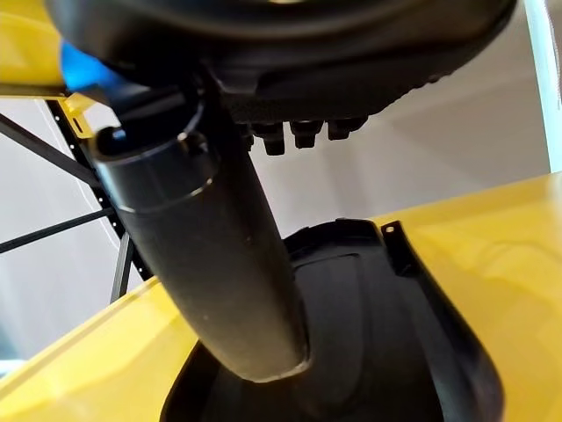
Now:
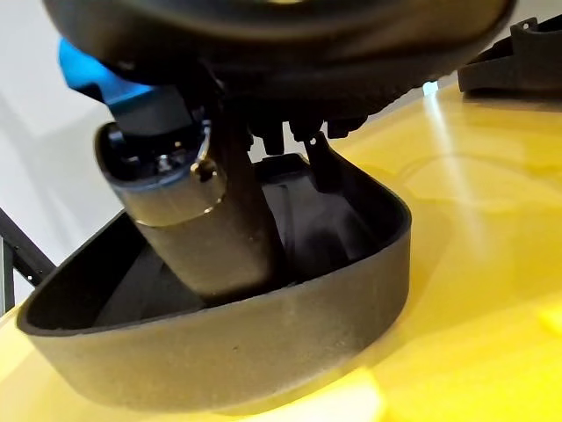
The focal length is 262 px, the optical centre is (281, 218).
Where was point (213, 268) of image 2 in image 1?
moved
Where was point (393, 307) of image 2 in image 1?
out of view
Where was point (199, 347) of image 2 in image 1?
out of view
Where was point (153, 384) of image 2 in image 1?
out of view
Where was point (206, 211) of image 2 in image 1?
moved
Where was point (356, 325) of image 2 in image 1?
out of view
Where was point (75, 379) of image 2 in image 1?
out of view
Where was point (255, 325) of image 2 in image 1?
out of view
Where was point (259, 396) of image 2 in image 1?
out of view
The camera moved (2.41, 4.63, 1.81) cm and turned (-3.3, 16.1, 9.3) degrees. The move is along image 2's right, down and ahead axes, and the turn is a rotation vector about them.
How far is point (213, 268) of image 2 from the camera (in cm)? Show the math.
Same point in image 1: it moved, so can't triangulate
Depth ≈ 6.2 cm
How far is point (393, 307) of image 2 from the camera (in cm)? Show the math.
Same point in image 1: out of view, so can't triangulate
Depth ≈ 8.4 cm
